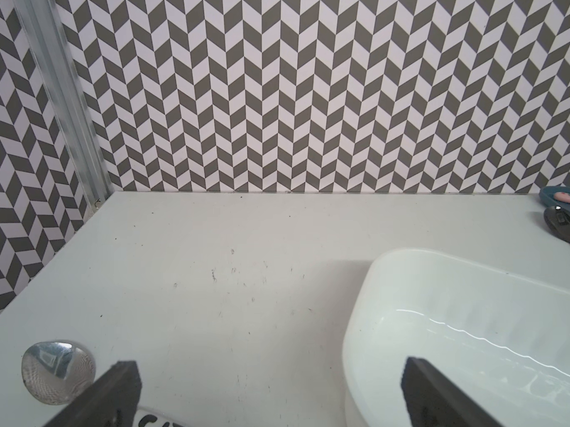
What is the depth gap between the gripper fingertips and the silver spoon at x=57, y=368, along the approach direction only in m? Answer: 0.071 m
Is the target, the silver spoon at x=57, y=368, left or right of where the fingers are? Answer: left
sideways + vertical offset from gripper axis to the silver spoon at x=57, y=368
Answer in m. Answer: 0.146 m to the left, 0.107 m down
